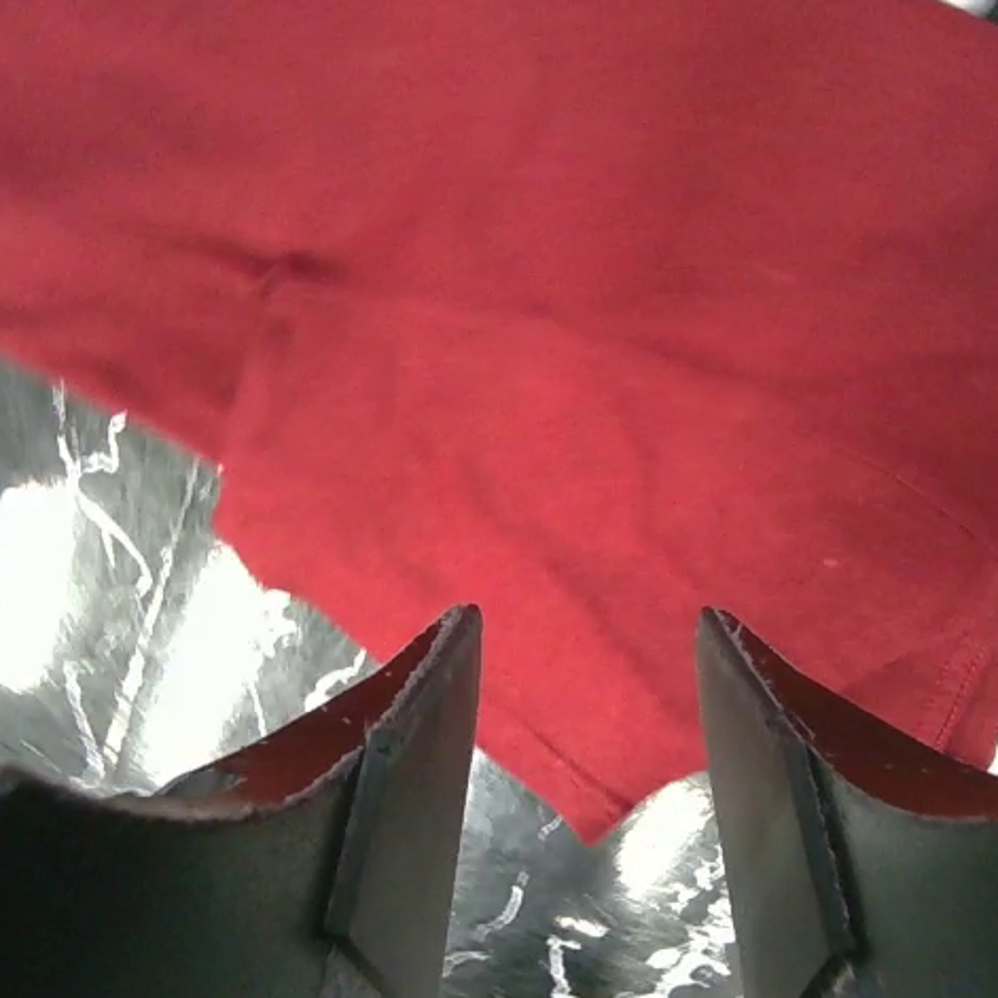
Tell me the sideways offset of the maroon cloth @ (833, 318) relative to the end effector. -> It's 6.2 cm right.
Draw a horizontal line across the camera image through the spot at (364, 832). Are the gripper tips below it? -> No.
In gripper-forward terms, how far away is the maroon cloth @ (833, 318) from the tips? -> Around 9.1 cm forward.
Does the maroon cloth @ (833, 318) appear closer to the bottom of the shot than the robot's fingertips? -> No.
